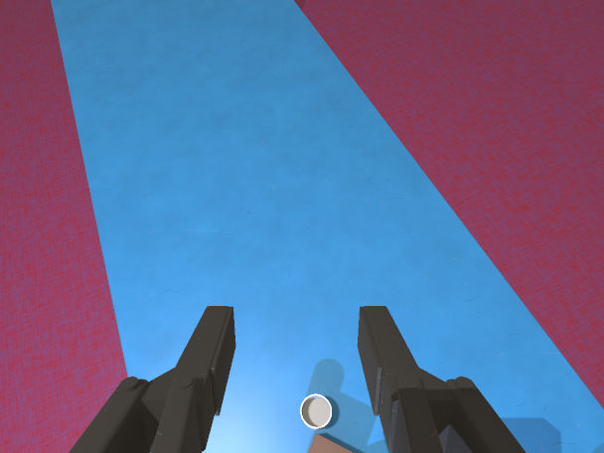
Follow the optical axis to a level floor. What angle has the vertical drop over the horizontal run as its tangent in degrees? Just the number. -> 60
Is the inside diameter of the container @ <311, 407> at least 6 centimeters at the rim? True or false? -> False.
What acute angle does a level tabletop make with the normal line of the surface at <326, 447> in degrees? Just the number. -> 90
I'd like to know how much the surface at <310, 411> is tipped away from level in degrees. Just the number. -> 0
